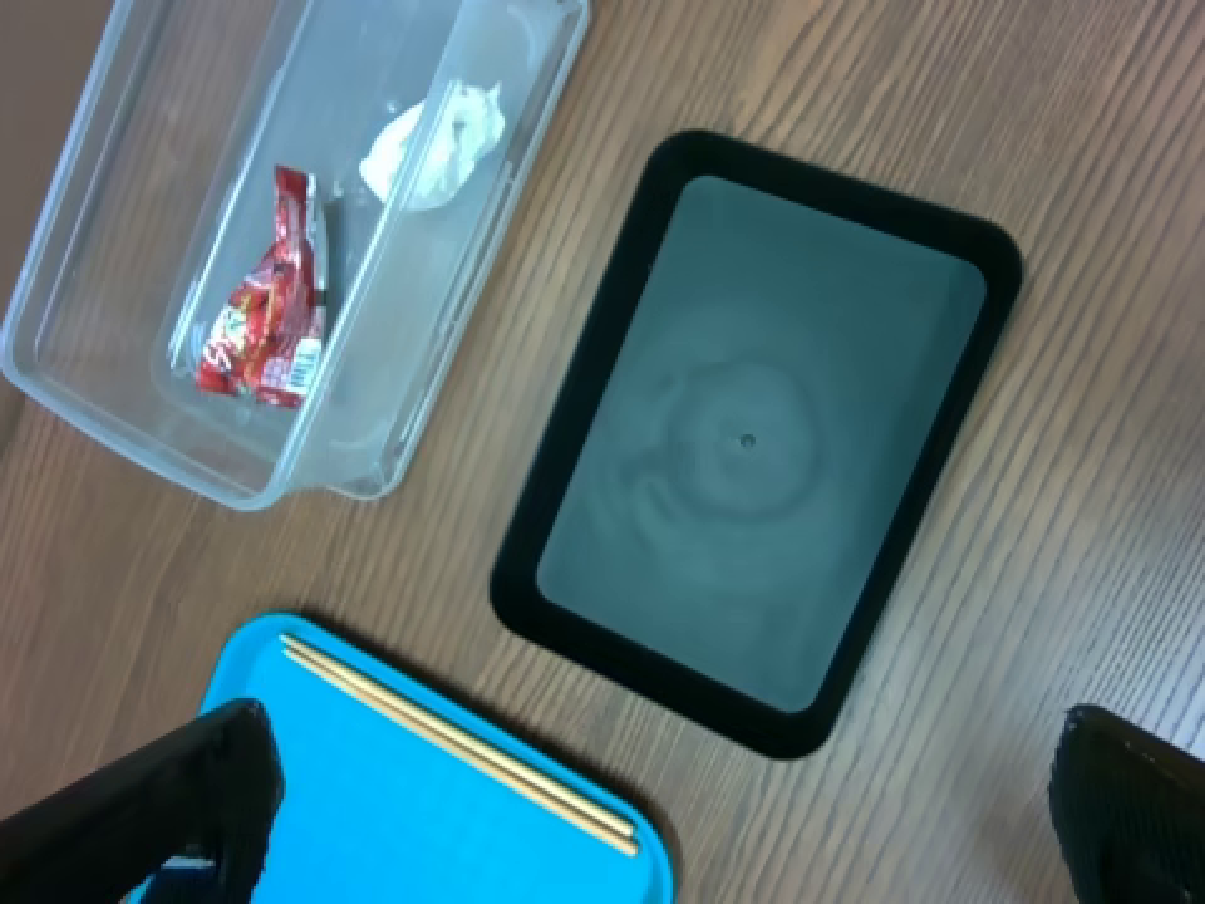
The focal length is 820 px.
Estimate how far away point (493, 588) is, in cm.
46.3
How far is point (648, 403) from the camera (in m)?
0.44
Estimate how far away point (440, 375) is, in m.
0.47
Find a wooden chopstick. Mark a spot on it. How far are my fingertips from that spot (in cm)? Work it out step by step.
Where the fingertips would meet: pixel (659, 748), depth ≈ 9.5 cm
Wooden chopstick: pixel (508, 769), depth ≈ 45.7 cm
Forward = object depth - fingertip depth = 45.7 - 9.5 = 36.2 cm
Right of the fingertips ≈ -8.5 cm
Down from the fingertips ≈ 14.5 cm
Straight-line distance = sqrt(forward^2 + right^2 + down^2) = sqrt(36.2^2 + (-8.5)^2 + 14.5^2) = 39.9 cm
